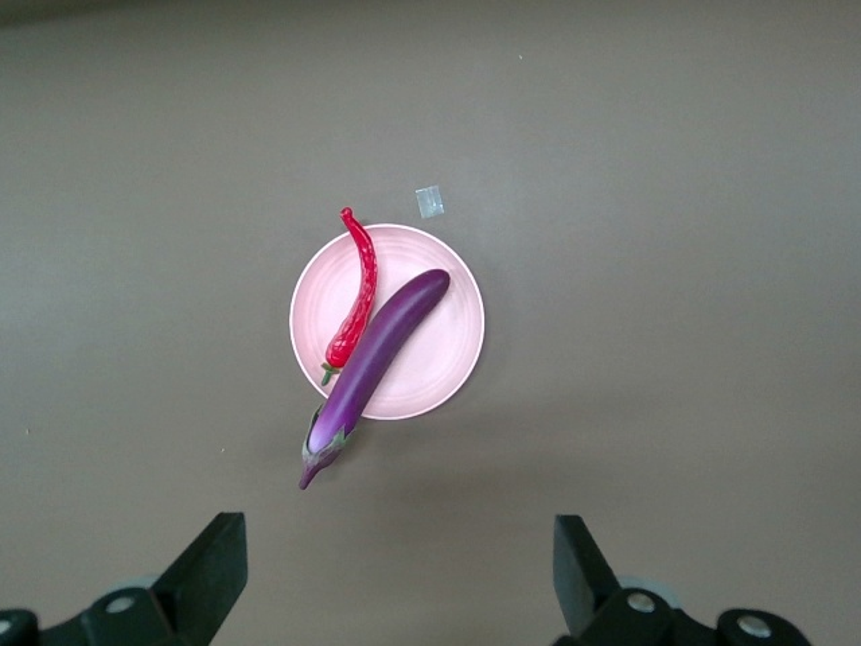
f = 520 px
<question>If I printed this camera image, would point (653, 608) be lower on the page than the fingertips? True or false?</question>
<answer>True</answer>
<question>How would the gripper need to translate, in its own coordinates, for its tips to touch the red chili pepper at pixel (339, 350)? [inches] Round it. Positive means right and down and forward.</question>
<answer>(-3, 0, 14)</answer>
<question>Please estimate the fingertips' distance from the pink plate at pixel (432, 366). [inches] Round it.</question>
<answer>15</answer>
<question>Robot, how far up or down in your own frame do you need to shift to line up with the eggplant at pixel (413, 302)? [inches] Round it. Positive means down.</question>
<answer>-2</answer>
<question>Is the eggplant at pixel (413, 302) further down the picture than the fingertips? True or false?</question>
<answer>False</answer>
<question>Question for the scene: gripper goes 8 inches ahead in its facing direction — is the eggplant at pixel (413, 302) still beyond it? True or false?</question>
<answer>True</answer>
